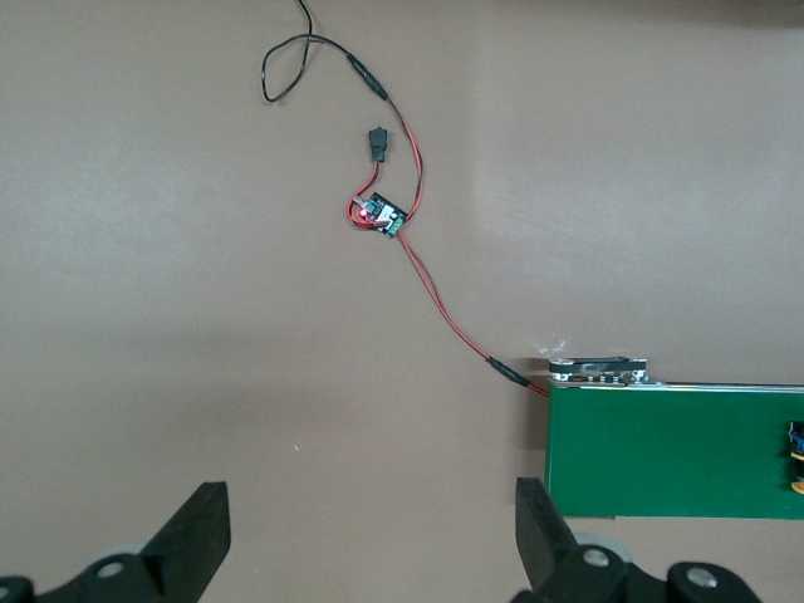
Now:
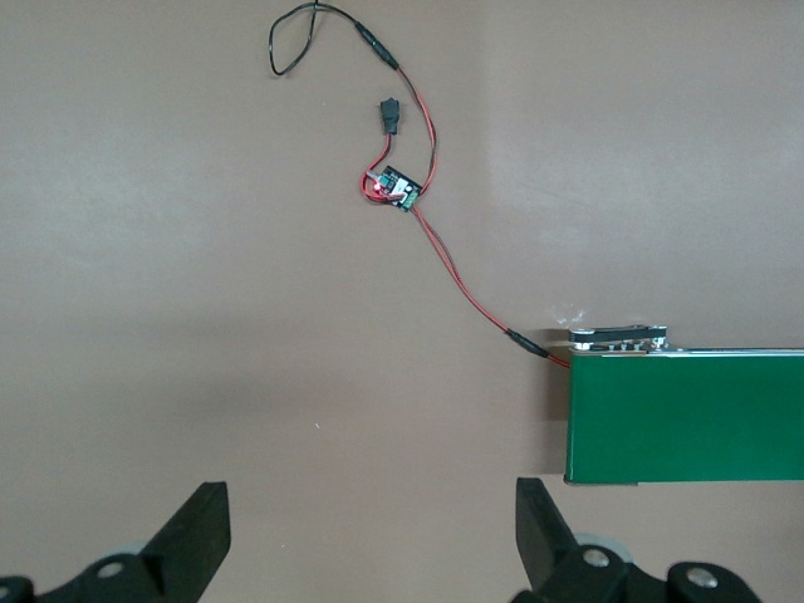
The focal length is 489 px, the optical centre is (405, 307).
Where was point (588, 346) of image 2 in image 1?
[567, 376]
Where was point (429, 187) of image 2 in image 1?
[414, 215]
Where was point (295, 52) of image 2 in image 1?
[288, 80]
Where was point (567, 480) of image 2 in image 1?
hidden
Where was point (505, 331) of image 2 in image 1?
[487, 358]
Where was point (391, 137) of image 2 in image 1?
[378, 165]
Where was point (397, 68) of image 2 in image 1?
[386, 98]
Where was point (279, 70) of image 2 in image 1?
[271, 97]
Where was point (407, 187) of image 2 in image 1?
[393, 214]
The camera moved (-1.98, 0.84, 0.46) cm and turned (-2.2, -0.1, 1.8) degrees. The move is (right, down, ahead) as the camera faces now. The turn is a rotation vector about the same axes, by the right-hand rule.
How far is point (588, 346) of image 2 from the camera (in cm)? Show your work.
Match in image 1: (567, 376)
Lens distortion: small
With the camera's turn undone = (567, 376) rotated by (2.2, 0.1, -1.8) degrees = (569, 352)
Disparity in x = 569 - 588 = -19 px
Pixels from centre = 569 - 405 = 164 px
Depth = (focal length * move right - pixels from centre * move ahead) / disparity = (489 * (-1.98) - 164 * 0.46) / (-19) = (-968.22 - 75.44) / (-19) = -1043.66 / (-19) = 54.9 cm
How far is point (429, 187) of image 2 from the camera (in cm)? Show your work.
Match in image 1: (414, 215)
Lens distortion: small
With the camera's turn undone = (414, 215) rotated by (2.2, 0.1, -1.8) degrees = (412, 195)
Disparity in x = 412 - 429 = -17 px
Pixels from centre = 412 - 405 = 7 px
Depth = (focal length * move right - pixels from centre * move ahead) / disparity = (489 * (-1.98) - 7 * 0.46) / (-17) = (-968.22 - 3.22) / (-17) = -971.44 / (-17) = 57.1 cm
